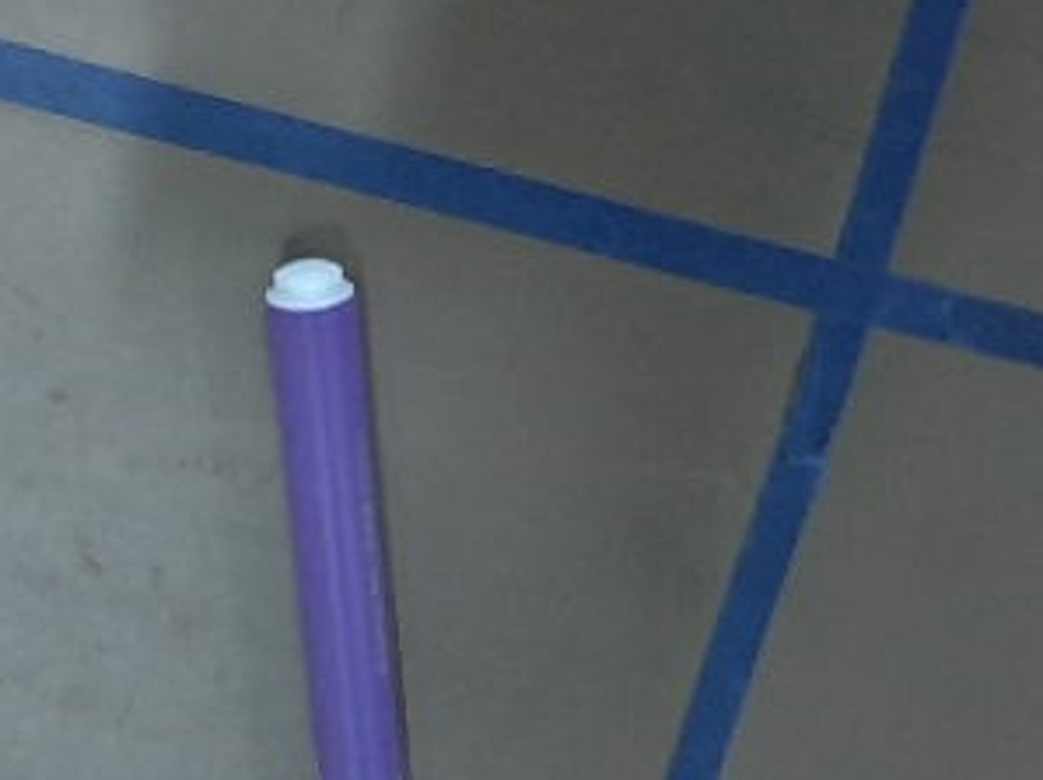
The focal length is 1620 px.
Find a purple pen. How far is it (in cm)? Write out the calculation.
Location: (316, 327)
Opposite edges: (301, 621), (391, 612)
Apparent size = √((391 - 301)² + (621 - 612)²) = 90 px
Actual size ≈ 1.6 cm
Distance = focal length × actual size / apparent size = 1620 × 1.6 / 90 = 28.8 cm
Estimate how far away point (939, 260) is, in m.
0.291
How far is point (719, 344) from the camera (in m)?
0.293
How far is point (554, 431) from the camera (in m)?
0.295
